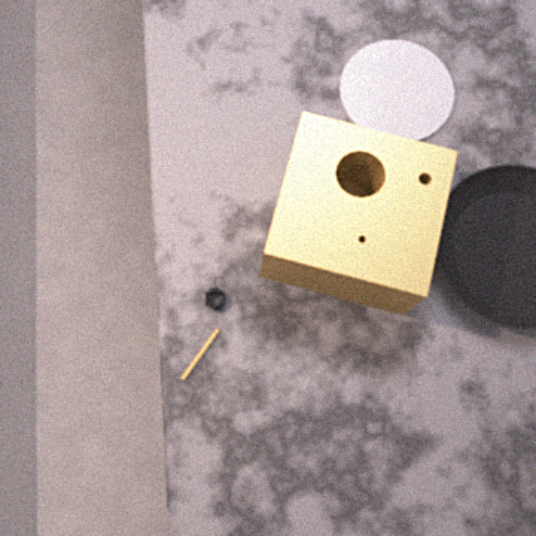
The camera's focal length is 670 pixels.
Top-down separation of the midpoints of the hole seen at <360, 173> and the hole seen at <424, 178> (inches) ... 1.9
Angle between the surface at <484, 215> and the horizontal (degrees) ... 0
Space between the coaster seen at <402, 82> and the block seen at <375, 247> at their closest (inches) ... 1.1
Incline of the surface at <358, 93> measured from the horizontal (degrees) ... 0
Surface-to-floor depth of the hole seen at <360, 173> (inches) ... 2.4
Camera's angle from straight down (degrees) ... 15
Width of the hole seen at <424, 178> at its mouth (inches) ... 0.4
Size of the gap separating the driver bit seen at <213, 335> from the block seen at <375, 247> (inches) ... 2.2
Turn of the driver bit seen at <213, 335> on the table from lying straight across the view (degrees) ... 56
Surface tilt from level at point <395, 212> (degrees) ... 0
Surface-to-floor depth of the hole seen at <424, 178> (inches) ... 0.7
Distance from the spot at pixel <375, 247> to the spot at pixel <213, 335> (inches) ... 5.8
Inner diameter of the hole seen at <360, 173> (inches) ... 1.5
